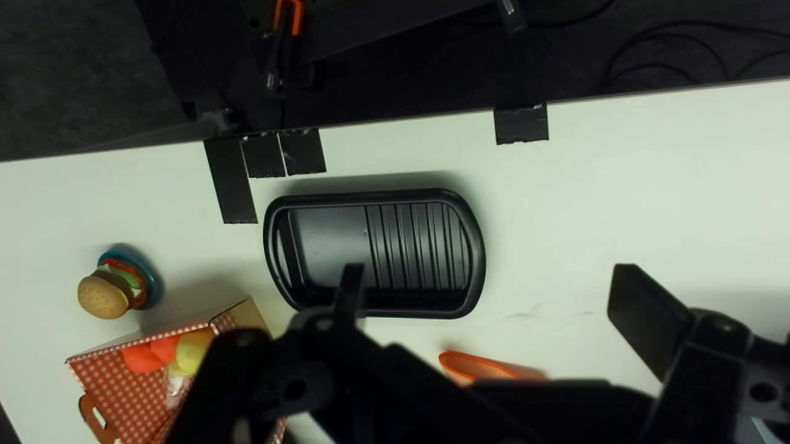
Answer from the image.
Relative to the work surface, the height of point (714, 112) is 0 mm.
